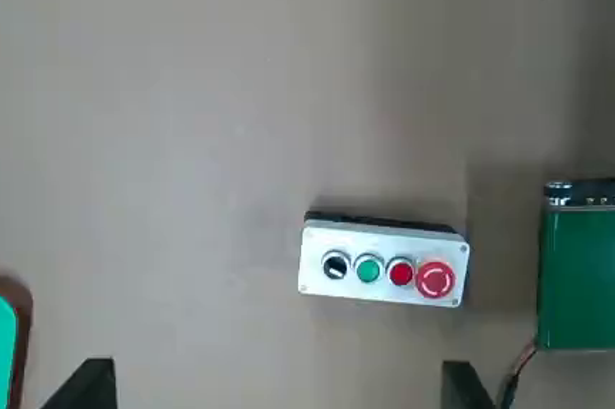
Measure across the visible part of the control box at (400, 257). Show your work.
Real span: about 17.2 cm
Endpoints: (300, 248), (469, 264)
Span in pixels = sqrt((469 - 300)^2 + (264 - 248)^2) = 170 px
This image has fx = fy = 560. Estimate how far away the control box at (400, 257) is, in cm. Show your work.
Depth = focal length * real span / span in pixels = 560 * 17.2 / 170 = 56.7 cm
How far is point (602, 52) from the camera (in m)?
0.586
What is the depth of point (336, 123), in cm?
60.1
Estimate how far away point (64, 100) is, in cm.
59.5
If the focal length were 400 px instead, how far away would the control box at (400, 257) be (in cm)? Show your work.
Depth = focal length * real span / span in pixels = 400 * 17.2 / 170 = 40.5 cm
